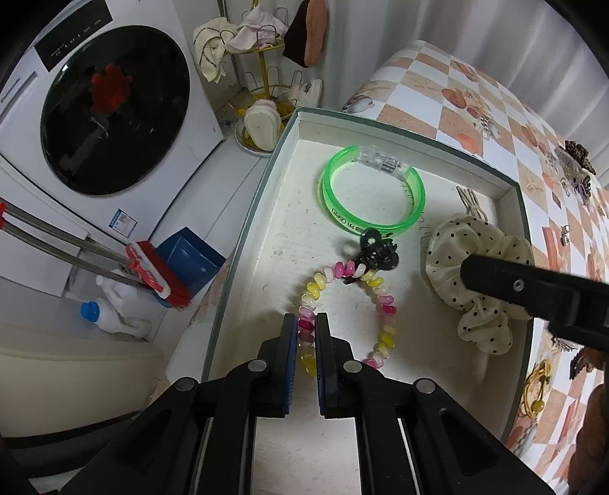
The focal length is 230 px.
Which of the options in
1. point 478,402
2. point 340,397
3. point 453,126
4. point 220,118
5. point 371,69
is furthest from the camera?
point 220,118

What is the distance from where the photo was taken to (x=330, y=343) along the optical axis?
0.095m

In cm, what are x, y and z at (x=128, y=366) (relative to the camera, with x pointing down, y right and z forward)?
(31.0, -52.0, 48.6)

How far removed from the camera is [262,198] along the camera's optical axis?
0.138 metres

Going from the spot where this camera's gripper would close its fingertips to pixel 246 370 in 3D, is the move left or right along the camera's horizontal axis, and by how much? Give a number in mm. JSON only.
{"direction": "left", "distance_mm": 22}

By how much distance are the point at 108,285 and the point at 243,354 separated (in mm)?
657

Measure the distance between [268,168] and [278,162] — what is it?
14mm

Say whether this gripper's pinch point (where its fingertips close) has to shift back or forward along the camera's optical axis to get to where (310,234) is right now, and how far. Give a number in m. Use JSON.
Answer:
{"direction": "forward", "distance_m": 0.029}

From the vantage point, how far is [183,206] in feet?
2.673

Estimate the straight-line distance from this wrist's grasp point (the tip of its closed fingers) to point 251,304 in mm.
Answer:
40

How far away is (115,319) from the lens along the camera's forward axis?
20.69 inches

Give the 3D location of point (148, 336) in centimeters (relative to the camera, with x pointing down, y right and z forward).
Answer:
(27.4, -57.1, 67.3)

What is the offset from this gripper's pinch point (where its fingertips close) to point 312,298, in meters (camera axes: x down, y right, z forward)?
(-0.012, 0.003, 0.009)

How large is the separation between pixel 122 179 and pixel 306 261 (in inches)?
27.35

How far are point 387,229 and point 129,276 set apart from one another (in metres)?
0.689

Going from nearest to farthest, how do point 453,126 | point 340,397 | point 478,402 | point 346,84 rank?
point 340,397 < point 478,402 < point 453,126 < point 346,84

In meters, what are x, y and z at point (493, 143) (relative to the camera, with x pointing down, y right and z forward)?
(-0.151, 0.242, 0.204)

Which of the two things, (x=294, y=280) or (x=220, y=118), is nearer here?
(x=294, y=280)

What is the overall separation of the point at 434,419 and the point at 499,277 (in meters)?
0.075

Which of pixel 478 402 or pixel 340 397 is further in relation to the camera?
pixel 478 402

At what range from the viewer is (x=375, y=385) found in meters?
0.069

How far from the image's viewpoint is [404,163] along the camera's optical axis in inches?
6.40

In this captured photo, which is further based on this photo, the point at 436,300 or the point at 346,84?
the point at 346,84

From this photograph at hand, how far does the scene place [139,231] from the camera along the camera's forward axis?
0.681 meters

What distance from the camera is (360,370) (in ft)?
0.252

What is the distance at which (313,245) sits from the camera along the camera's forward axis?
0.517ft

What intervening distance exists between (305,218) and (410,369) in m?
0.126
